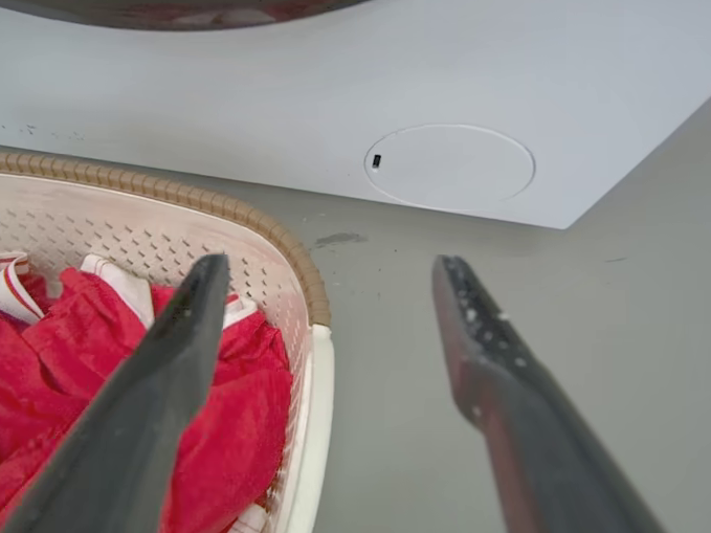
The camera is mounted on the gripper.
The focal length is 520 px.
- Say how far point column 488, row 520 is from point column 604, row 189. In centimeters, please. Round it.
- Roughly 23 cm
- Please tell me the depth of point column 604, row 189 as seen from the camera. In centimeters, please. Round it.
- Roughly 35 cm
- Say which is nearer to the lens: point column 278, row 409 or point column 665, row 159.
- Point column 278, row 409
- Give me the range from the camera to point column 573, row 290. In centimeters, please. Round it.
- Roughly 42 cm
